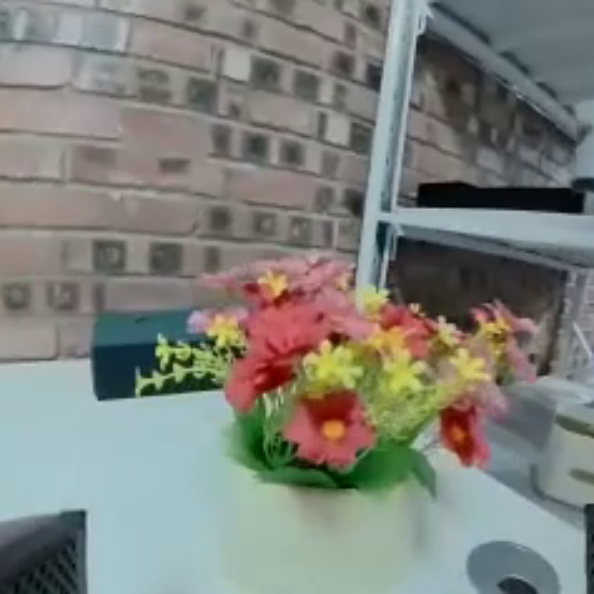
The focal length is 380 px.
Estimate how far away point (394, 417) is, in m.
0.14
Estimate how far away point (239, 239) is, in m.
0.56
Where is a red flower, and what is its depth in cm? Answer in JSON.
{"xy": [332, 429], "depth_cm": 14.3}
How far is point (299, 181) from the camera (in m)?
0.59
